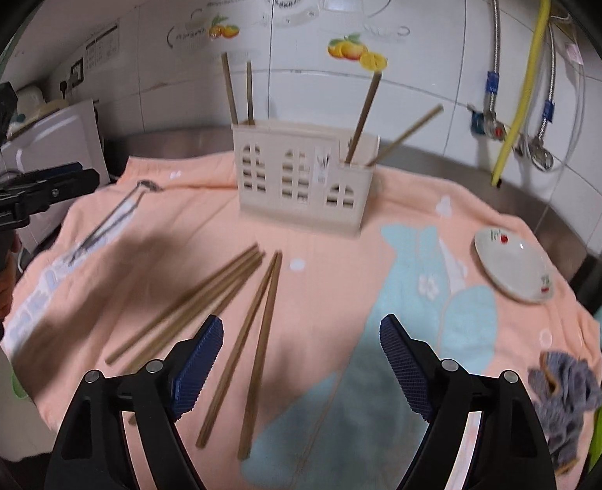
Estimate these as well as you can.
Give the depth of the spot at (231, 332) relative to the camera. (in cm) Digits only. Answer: 21.4
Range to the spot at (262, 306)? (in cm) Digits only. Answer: 24.2
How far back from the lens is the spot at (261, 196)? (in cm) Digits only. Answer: 33.8
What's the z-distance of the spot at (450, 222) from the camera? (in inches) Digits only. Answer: 15.2
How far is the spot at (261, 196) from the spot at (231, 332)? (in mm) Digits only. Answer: 198
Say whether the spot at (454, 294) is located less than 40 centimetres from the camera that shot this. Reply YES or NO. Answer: YES
